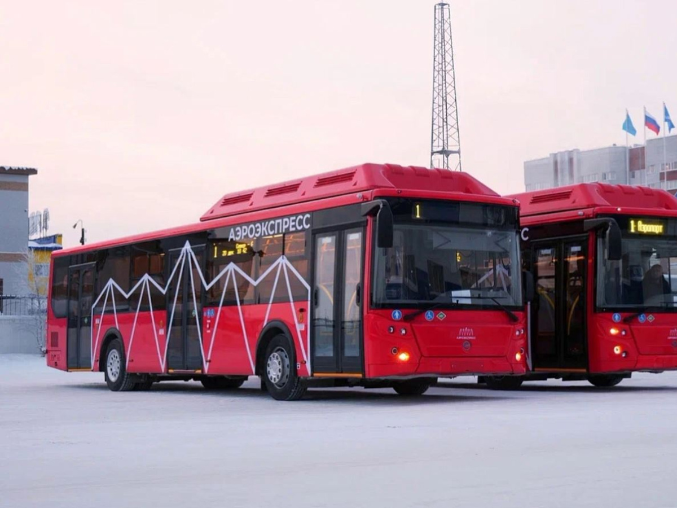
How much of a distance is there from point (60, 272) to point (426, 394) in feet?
34.6

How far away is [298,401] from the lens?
1977cm

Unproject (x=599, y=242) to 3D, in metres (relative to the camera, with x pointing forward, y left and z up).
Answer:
(21.03, -4.33, 0.19)

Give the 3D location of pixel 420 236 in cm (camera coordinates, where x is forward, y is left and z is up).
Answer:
(1822, -118, 25)

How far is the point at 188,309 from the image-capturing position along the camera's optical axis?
2286 cm

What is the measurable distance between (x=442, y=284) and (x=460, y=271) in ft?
1.17

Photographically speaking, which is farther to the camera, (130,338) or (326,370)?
(130,338)

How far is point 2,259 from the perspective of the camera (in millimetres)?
78125

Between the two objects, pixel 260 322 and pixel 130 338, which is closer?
pixel 260 322

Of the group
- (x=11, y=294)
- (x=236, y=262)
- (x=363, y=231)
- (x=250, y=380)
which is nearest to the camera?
(x=363, y=231)

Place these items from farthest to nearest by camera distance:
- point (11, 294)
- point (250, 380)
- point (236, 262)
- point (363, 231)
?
point (11, 294), point (250, 380), point (236, 262), point (363, 231)

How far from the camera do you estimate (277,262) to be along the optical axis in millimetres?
20062

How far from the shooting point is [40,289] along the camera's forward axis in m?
74.9

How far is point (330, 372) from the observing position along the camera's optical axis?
18.6 m

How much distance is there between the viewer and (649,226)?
21.4 meters

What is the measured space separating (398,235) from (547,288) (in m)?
4.99

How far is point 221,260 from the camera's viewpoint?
2189 cm

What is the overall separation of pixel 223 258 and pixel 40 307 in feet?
114

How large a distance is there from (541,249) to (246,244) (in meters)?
5.27

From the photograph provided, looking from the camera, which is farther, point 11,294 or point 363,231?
point 11,294

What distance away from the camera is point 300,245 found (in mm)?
19547

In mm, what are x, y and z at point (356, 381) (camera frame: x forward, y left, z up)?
(19375, -280, -1948)

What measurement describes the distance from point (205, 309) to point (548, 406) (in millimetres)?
7368
